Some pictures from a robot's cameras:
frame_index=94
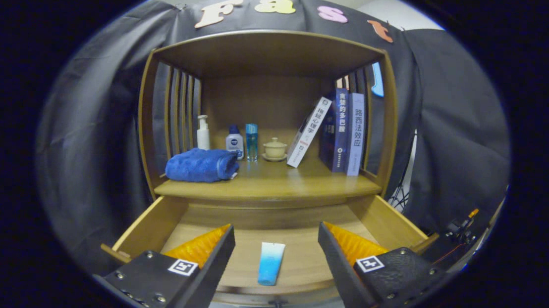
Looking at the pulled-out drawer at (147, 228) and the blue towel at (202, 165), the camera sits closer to the pulled-out drawer.
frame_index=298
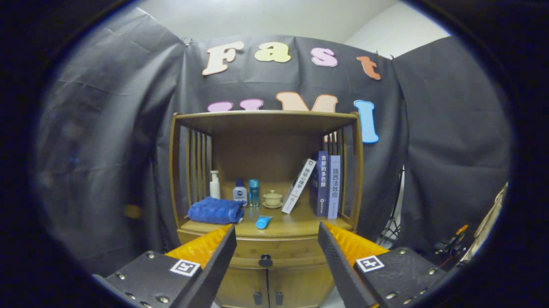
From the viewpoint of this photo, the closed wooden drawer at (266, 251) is 14.6 in away.
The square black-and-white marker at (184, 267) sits 2.2 in from the camera.
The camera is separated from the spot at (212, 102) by 33.5 in.
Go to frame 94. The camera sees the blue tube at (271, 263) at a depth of 8.8 in.
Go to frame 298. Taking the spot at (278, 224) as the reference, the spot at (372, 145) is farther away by 14.6 in.
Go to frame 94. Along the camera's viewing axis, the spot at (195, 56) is 12.7 in out.
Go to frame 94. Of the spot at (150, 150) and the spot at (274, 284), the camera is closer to the spot at (274, 284).
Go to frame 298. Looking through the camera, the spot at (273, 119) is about 19.4 in away.
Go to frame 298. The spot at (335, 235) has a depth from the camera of 4.4 in.
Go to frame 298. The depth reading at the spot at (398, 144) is 34.2 in.
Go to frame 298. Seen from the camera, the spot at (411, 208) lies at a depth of 31.6 in.
